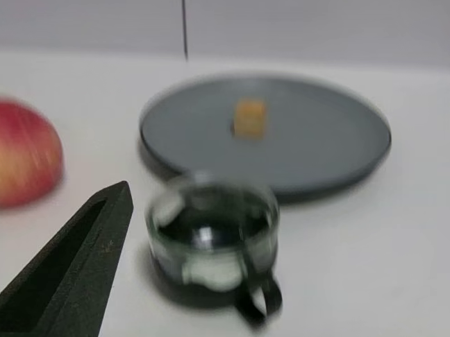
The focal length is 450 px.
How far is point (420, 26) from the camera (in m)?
0.60
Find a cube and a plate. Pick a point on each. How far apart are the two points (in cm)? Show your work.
Cube: at (249, 116), depth ~ 41.4 cm
Plate: at (328, 143), depth ~ 42.2 cm
Gap in the image plane ~ 7.7 cm
Depth gap = 42.2 - 41.4 = 0.8 cm
Straight-line distance = sqrt(gap in the image plane**2 + depth gap**2) = sqrt(7.7**2 + 0.8**2) = 7.7 cm
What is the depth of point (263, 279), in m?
0.24
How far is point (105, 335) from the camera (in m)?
0.25
